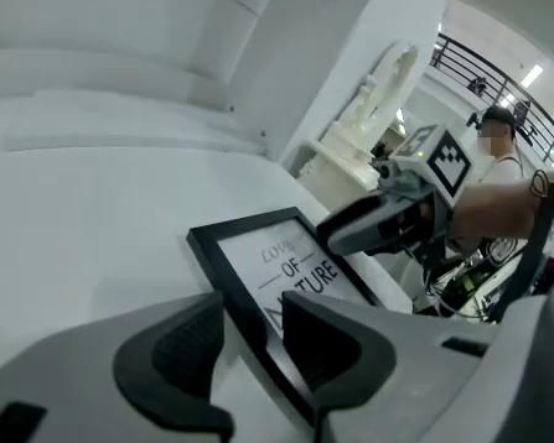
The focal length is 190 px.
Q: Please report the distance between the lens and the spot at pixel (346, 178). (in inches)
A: About 32.0 in from the camera.
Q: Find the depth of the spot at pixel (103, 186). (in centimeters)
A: 12.3 cm from the camera.
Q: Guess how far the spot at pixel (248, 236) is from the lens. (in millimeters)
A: Maybe 179 mm.
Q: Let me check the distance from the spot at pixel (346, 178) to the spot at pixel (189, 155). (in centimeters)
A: It comes to 73.5 cm.
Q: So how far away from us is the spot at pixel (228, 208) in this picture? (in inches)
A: 7.9 in.
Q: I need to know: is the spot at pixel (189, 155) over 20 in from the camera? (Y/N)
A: N.
